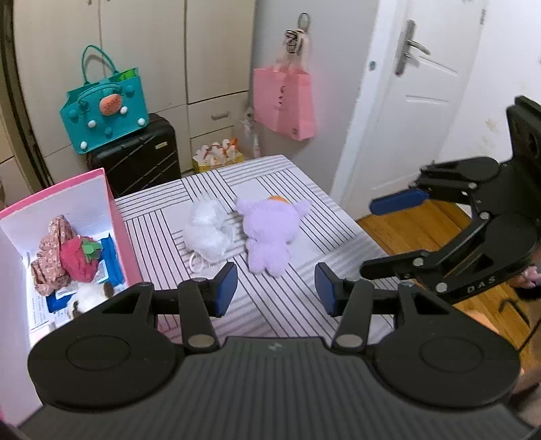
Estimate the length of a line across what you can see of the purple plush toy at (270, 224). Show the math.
Actual size ≈ 10.3 cm
Endpoints: (264, 269), (274, 196)
Apparent size = √((274 - 264)² + (269 - 196)²) = 74 px
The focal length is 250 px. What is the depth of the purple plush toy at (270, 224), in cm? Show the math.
Depth = focal length × actual size / apparent size = 250 × 10.3 / 74 = 34.8 cm
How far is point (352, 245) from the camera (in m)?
0.38
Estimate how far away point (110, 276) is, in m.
0.26
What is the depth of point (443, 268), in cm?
13.5
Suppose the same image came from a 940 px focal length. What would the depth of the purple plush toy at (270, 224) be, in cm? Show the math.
Depth = focal length × actual size / apparent size = 940 × 10.3 / 74 = 130.8 cm
